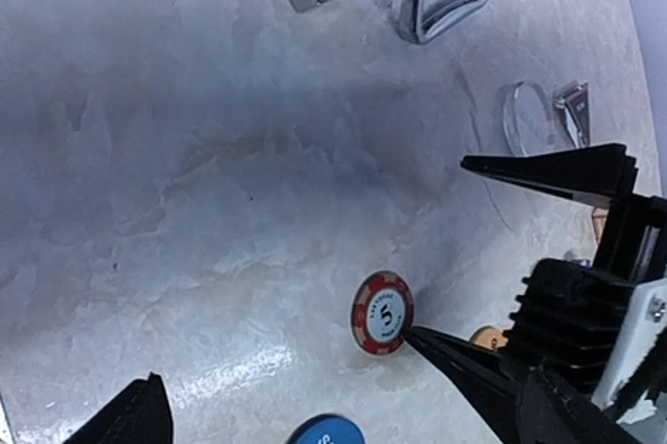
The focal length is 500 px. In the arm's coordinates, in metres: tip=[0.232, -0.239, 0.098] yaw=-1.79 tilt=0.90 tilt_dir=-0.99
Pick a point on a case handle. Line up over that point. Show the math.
Case handle: at (419, 23)
Going straight down, the gripper lands at: (168, 332)
Gap right in the image: about 0.118 m
Gap up in the image: about 0.138 m
Image right, in the arm's axes = (cos(yaw), sin(yaw)) = (cos(-1.79), sin(-1.79)) = (-0.217, -0.976)
Image up, in the arm's axes = (-sin(yaw), cos(yaw)) = (0.976, -0.217)
Move = gap right * image right + gap up * image up = 0.118 * (-0.217, -0.976) + 0.138 * (0.976, -0.217) = (0.109, -0.145) m
Goal = tip + move = (0.232, -0.239) + (0.109, -0.145) = (0.341, -0.384) m
Distance to move = sqrt(0.109^2 + (-0.145)^2) = 0.181 m
Lined up before the move (within 0.02 m)? 0.181 >= 0.02, so no
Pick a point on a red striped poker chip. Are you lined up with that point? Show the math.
Red striped poker chip: at (385, 305)
Going straight down, the gripper lands at: (168, 332)
Gap right in the image: about 0.107 m
Gap up in the image: about 0.000 m
Image right, in the arm's axes = (cos(yaw), sin(yaw)) = (cos(-1.79), sin(-1.79)) = (-0.217, -0.976)
Image up, in the arm's axes = (-sin(yaw), cos(yaw)) = (0.976, -0.217)
Move = gap right * image right + gap up * image up = 0.107 * (-0.217, -0.976) + 0.000 * (0.976, -0.217) = (-0.023, -0.104) m
Goal = tip + move = (0.232, -0.239) + (-0.023, -0.104) = (0.209, -0.343) m
Distance to move = sqrt((-0.023)^2 + (-0.104)^2) = 0.107 m
Lined up (within 0.02 m)? 0.107 >= 0.02, so no
